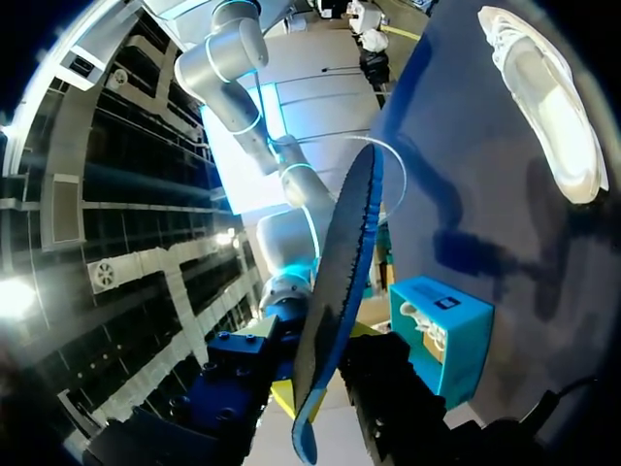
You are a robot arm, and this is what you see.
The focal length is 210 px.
<question>Find the depth of the surface at column 470, row 309. Measure in inches. A rough figure will do.</question>
<answer>Approximately 13 inches</answer>
<question>Range to the surface at column 298, row 230? Measure in inches. A rough figure will do.</question>
<answer>Approximately 14 inches</answer>
<question>If you measured from the camera, would the surface at column 205, row 212 or the surface at column 192, row 349 be closer?</question>
<answer>The surface at column 192, row 349</answer>
<question>Looking at this photo, what's the depth of the surface at column 184, row 293? Measure in inches. A rough figure will do.</question>
<answer>Approximately 145 inches</answer>
<question>Can you tell how far the surface at column 424, row 123 is from the camera? Measure in inches. A rough figure will do.</question>
<answer>Approximately 17 inches</answer>
